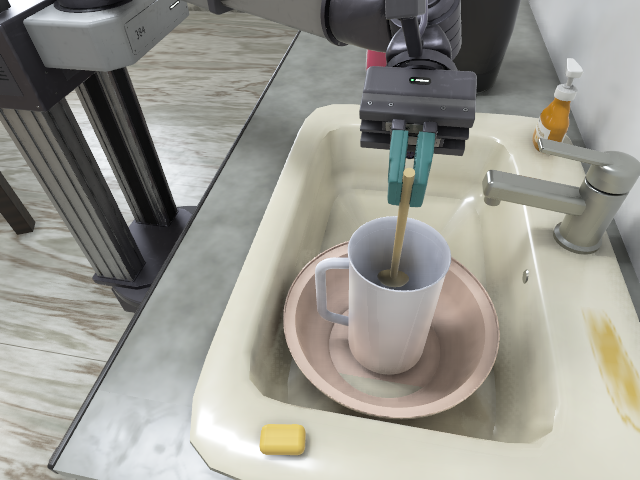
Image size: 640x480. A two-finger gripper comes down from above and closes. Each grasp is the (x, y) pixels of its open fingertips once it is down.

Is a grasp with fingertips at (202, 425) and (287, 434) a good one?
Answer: No

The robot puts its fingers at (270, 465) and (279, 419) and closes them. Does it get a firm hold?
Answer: Yes

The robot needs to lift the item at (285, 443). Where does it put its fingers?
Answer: [[281, 468], [284, 418]]

